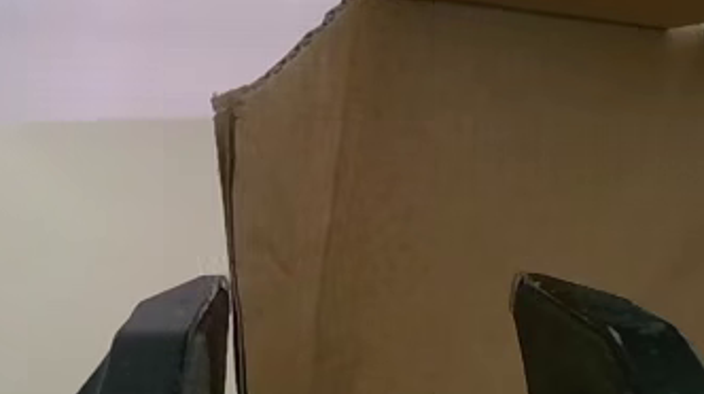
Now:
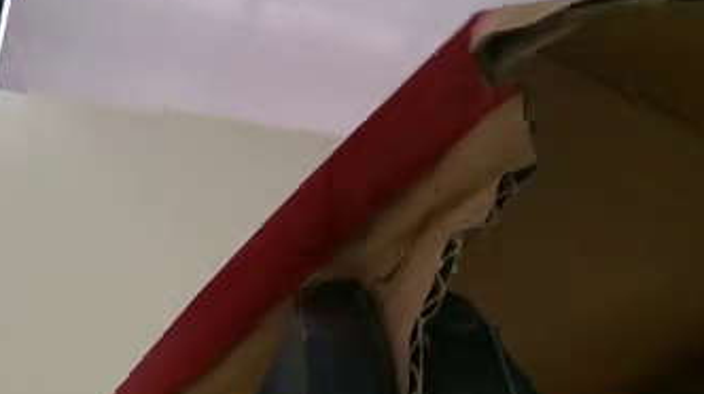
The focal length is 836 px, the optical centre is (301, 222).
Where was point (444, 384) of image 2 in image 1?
on the gripper
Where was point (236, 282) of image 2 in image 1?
on the gripper
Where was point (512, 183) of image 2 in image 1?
on the gripper
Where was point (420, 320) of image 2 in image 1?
on the gripper
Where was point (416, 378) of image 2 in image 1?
on the gripper
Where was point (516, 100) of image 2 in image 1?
on the gripper
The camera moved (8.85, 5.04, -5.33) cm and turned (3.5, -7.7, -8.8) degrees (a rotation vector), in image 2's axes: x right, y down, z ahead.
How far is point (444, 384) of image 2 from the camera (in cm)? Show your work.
In image 1: it moves with the camera, so can't triangulate
Estimated depth ≈ 7.0 cm
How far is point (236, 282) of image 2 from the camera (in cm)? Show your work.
In image 1: it moves with the camera, so can't triangulate
Estimated depth ≈ 10.3 cm
